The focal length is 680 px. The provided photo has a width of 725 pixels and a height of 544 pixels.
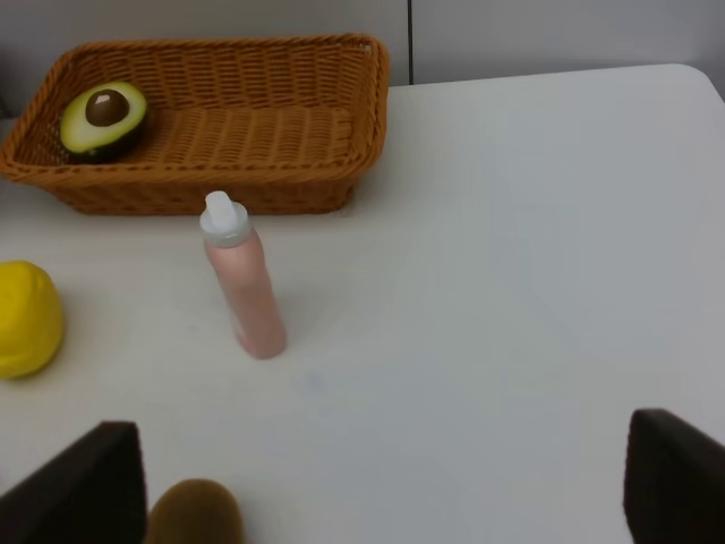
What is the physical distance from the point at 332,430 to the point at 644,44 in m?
0.50

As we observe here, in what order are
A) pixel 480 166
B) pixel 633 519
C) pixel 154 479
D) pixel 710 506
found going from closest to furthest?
pixel 710 506, pixel 633 519, pixel 154 479, pixel 480 166

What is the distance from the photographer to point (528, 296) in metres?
0.48

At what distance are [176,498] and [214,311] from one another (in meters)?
0.17

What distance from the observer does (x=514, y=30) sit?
66.7 cm

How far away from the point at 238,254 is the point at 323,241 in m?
0.15

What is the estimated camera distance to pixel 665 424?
10.8 centimetres

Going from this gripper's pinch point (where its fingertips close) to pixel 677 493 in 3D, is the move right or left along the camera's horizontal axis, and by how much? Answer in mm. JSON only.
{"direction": "right", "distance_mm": 42}

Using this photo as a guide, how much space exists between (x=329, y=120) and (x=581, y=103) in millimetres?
231

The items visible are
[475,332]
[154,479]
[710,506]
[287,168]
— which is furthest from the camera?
[287,168]

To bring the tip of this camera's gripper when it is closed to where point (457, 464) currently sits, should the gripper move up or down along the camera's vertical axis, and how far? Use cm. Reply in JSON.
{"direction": "down", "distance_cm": 7.8}

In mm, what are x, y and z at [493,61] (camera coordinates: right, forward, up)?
(134, 693, 217)

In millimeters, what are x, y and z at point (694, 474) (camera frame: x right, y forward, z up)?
(47, 96, -28)

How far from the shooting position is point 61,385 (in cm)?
46.4

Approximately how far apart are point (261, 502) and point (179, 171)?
25.0cm

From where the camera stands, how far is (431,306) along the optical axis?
0.48 m

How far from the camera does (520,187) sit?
556mm

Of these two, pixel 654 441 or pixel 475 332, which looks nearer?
pixel 654 441

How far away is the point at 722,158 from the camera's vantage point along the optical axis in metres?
0.56

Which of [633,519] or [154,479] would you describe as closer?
[633,519]

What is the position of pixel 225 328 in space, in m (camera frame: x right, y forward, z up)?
(-0.095, 0.484, -0.036)

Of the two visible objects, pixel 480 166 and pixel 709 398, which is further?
pixel 480 166

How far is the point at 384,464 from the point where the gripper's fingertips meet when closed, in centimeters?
29.5

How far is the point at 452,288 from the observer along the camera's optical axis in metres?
0.49

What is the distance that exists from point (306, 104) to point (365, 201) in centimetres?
15.3

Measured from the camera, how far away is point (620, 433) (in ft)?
1.32

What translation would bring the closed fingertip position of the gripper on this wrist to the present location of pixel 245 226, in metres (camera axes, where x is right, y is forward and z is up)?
(-0.072, 0.276, 0.060)
